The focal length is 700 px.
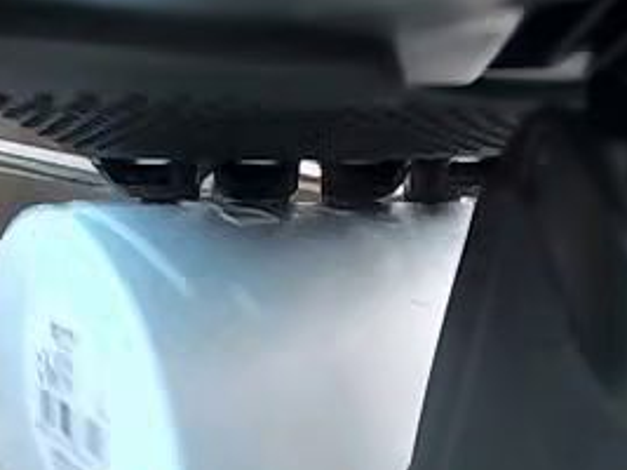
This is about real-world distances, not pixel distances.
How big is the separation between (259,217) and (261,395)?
23 mm

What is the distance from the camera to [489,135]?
7.3cm

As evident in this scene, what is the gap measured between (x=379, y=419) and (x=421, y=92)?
3.5cm

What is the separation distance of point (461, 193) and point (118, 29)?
0.173 feet

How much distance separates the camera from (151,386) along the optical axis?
2.63 inches

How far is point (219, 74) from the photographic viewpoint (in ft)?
0.193

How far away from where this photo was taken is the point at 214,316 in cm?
7.2

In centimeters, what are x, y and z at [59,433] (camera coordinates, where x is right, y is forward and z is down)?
(-3.1, 8.1, 2.4)

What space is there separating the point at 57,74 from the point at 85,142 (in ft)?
0.071

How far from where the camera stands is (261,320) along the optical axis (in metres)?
0.073

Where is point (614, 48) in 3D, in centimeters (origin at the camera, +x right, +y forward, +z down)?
(2.2, 5.4, -1.3)

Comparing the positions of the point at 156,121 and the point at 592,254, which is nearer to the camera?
the point at 592,254

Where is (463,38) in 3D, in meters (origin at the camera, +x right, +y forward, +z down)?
(0.011, 0.054, -0.014)

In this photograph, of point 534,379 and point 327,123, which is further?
point 327,123

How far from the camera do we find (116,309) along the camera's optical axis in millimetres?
71

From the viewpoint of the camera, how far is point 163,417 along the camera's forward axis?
66 mm

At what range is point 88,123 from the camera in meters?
0.073

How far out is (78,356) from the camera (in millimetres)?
76

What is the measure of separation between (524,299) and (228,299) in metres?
0.033

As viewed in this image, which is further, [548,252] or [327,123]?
[327,123]

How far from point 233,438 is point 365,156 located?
0.114 ft
